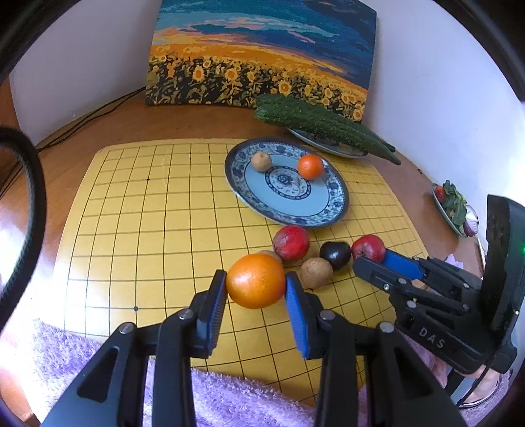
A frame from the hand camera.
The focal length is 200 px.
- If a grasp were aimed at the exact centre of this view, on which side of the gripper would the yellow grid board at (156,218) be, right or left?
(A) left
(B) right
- (A) left
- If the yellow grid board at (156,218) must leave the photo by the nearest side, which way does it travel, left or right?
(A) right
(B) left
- (B) left
